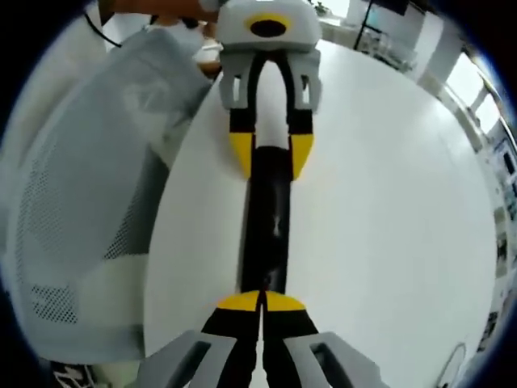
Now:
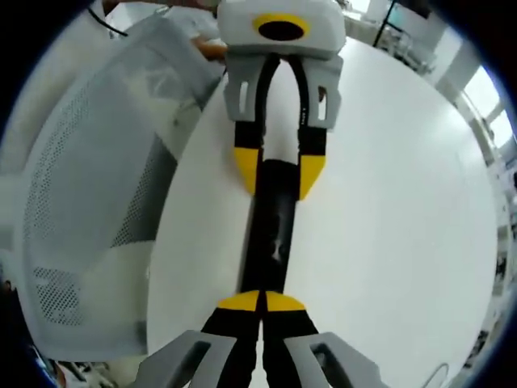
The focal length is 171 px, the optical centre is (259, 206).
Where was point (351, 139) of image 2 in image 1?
[337, 128]
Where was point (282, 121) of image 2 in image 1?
[271, 116]
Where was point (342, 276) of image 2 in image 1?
[345, 255]
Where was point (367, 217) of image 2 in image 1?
[362, 196]
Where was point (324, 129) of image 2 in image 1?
[309, 111]
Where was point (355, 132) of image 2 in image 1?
[340, 122]
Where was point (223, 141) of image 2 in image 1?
[217, 136]
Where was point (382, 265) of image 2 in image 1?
[384, 242]
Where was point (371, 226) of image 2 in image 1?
[366, 204]
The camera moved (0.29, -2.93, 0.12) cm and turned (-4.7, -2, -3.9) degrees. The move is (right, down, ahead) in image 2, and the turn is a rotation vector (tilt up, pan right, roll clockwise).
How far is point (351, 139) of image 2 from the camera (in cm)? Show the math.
Match in image 1: (337, 128)
Lens distortion: too large to triangulate
Depth ≈ 18.7 cm
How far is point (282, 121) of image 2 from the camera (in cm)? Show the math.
Match in image 1: (271, 116)
Lens distortion: too large to triangulate
Depth ≈ 19.1 cm
